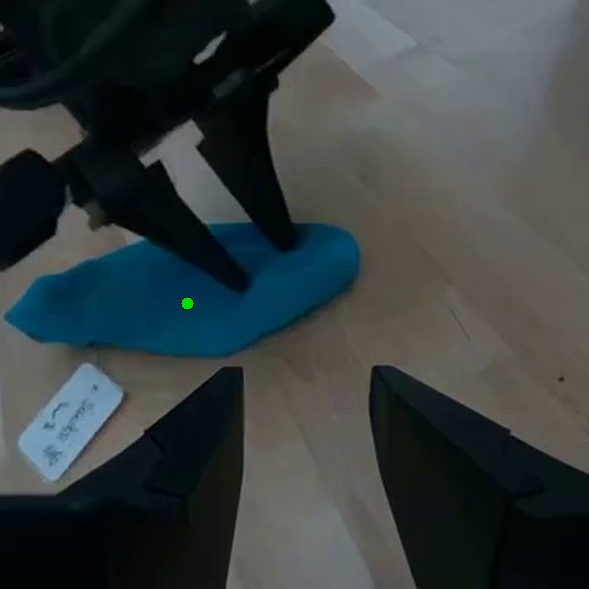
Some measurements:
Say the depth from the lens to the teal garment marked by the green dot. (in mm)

264

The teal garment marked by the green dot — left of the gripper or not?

Yes.

